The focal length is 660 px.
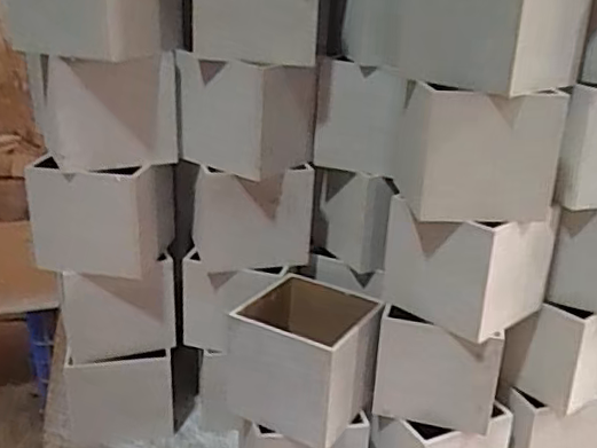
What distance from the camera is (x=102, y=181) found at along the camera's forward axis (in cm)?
64.1

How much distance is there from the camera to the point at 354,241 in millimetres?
742

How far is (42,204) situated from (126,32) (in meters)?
0.190

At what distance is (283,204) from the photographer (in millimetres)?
687

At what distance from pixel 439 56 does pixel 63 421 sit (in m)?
0.590

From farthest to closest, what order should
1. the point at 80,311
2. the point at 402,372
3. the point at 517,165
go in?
1. the point at 80,311
2. the point at 402,372
3. the point at 517,165

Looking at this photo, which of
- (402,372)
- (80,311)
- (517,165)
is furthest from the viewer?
(80,311)

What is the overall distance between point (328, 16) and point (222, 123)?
202mm

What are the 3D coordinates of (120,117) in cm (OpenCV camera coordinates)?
(-16.9, -10.1, 63.7)

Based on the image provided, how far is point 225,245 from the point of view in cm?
73.8

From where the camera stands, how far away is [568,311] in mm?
636

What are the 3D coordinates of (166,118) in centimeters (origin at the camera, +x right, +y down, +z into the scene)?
(-13.1, -10.5, 66.7)

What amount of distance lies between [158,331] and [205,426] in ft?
0.481

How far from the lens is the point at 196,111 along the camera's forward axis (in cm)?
65.9

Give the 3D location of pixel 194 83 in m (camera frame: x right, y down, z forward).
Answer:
(-0.101, -0.137, 0.651)

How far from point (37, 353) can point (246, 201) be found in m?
1.316

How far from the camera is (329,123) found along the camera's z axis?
67.3 cm

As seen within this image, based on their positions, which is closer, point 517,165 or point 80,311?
point 517,165

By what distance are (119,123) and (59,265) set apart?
6.44 inches

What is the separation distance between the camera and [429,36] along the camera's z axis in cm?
67.9

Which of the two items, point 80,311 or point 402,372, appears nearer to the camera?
point 402,372

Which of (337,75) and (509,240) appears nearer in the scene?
(509,240)

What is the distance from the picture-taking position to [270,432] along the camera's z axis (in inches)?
24.43
